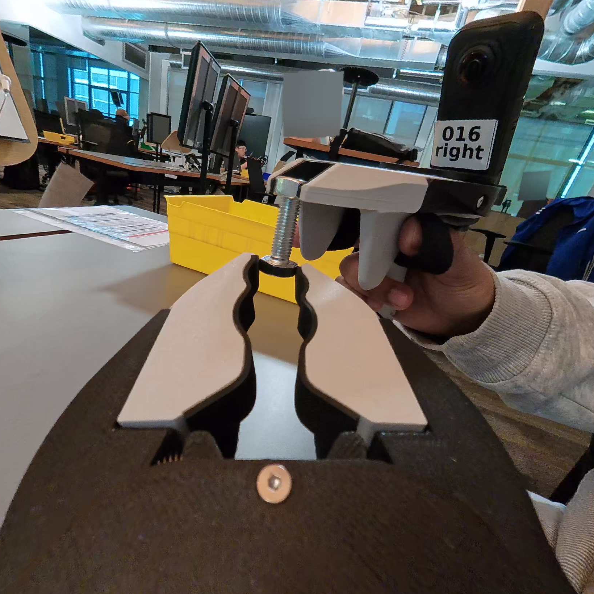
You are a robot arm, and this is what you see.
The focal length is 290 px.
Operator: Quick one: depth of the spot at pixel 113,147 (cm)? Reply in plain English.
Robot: From the viewpoint of this photo, the spot at pixel 113,147 is 298.4 cm away.
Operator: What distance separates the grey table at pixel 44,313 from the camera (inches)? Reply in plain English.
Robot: The range from the camera to the grey table at pixel 44,313 is 10.6 in.
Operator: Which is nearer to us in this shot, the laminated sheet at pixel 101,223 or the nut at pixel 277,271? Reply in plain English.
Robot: Comparing the laminated sheet at pixel 101,223 and the nut at pixel 277,271, the smaller distance from the camera belongs to the nut.
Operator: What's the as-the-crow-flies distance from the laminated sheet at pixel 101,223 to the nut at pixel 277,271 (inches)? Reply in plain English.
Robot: Taking depth into account, the laminated sheet at pixel 101,223 and the nut at pixel 277,271 are 23.8 in apart.
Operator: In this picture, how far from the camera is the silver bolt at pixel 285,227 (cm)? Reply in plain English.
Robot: The range from the camera to the silver bolt at pixel 285,227 is 12.8 cm.
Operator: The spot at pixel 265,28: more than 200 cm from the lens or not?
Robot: yes
